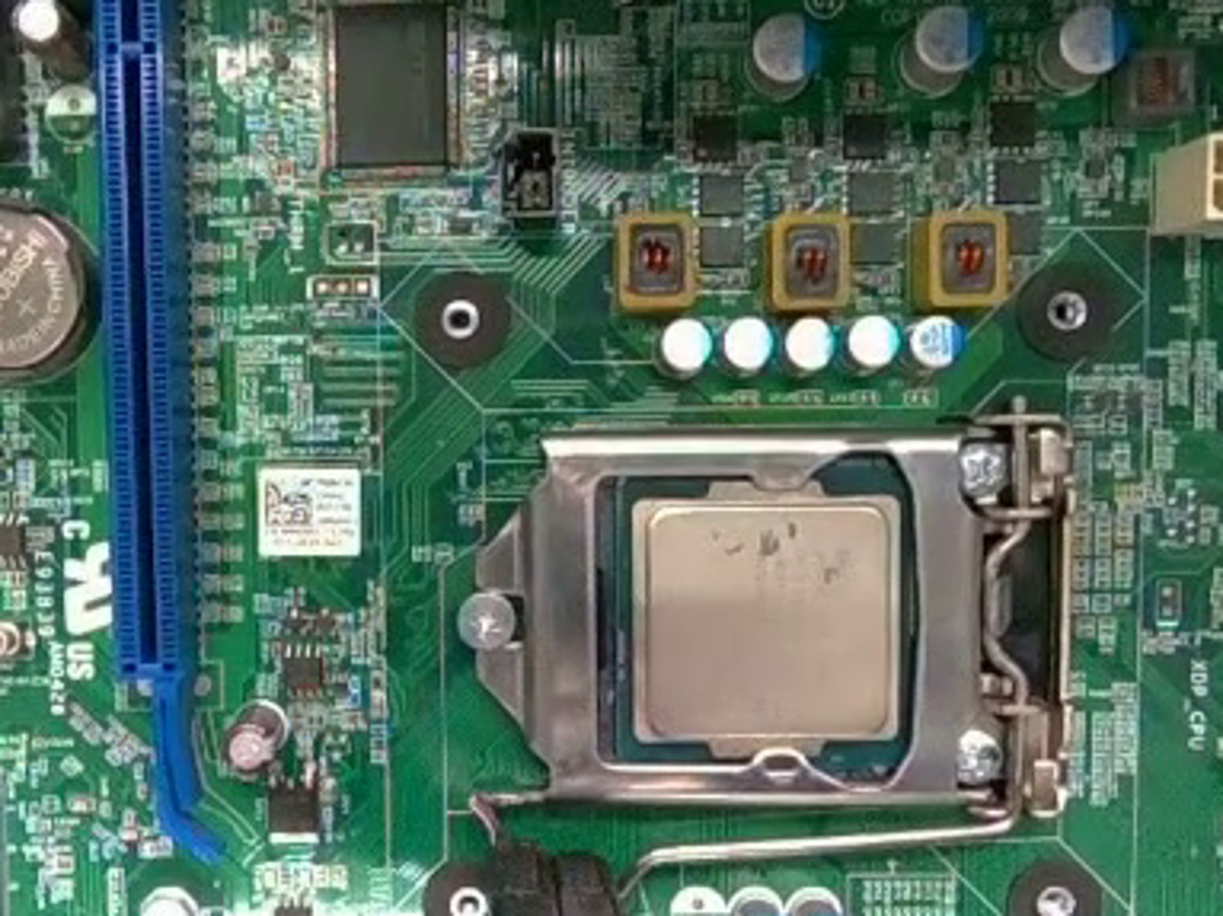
If a divider were set up midway between the metal-framed socket at pixel (566,639) and the cpu at pixel (764,617), which compartment would the cpu at pixel (764,617) end up in, from the camera's view: right or left? -> right
If the cpu at pixel (764,617) were pushed sideways until it fit snugly against the metal-framed socket at pixel (566,639), which way would it travel in the photo, left or right? -> left
